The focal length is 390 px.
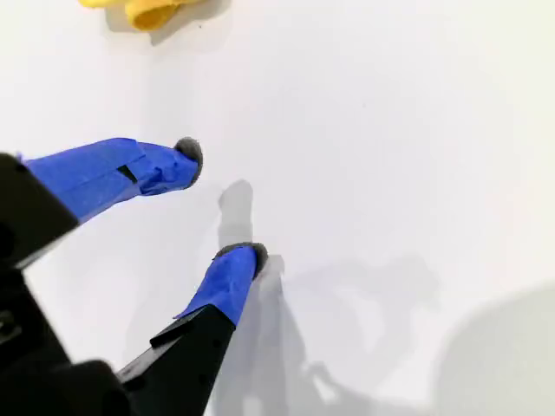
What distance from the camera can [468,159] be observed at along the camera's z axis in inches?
4.82

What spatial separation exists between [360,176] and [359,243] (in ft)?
0.078

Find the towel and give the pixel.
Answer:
[148, 11]

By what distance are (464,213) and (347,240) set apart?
0.039m

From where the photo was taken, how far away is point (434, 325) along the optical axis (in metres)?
0.128

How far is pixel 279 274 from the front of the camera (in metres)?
0.150

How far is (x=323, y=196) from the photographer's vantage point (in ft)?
0.469

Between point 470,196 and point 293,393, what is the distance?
0.096 m

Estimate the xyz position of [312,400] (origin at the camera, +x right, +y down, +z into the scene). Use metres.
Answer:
(0.012, 0.072, 0.147)

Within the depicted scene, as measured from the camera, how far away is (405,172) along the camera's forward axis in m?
0.130

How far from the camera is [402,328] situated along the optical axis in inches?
5.19

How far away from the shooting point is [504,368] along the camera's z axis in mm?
119

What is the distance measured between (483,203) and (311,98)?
0.226ft

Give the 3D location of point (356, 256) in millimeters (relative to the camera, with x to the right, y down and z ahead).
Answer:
(27, 17, 137)

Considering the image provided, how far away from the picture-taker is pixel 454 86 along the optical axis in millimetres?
124
